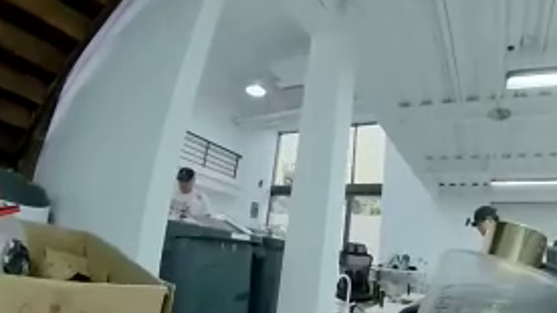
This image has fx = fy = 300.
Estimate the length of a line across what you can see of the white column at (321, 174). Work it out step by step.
Real span ~ 27.5 cm
Endpoints: (295, 171), (343, 177)
Span in pixels = sqrt((343 - 295)**2 + (177 - 171)**2) = 48 px
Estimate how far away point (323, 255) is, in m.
1.54
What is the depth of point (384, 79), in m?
2.85
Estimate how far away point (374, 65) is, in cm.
263.8
